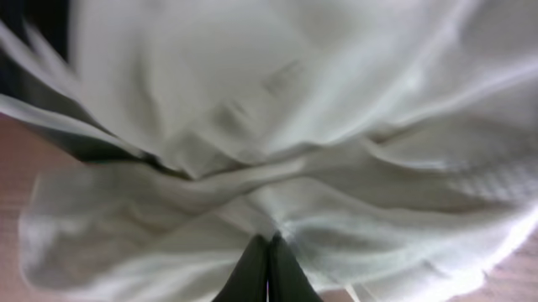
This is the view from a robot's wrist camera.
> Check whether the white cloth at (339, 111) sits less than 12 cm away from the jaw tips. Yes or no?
Yes.
